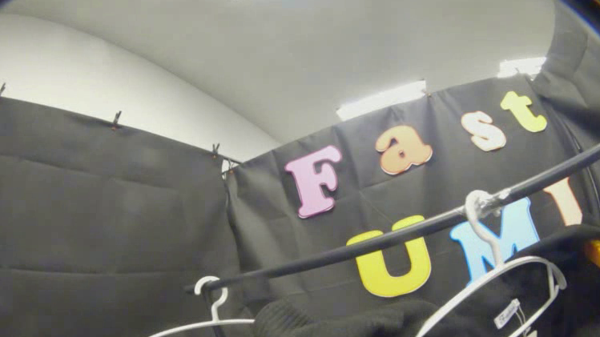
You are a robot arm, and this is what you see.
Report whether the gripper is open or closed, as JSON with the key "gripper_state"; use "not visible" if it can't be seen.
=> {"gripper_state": "not visible"}
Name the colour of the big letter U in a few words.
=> Yellow
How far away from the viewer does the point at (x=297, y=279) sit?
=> 1.00 meters.
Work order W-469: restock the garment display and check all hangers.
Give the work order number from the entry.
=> W-469
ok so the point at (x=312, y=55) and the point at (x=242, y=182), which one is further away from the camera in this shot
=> The point at (x=312, y=55).
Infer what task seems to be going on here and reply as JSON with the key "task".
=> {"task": "handling clothes on hangers at a rail"}
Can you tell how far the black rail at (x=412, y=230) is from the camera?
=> 0.26 meters.
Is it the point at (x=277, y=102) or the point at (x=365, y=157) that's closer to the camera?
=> The point at (x=365, y=157).
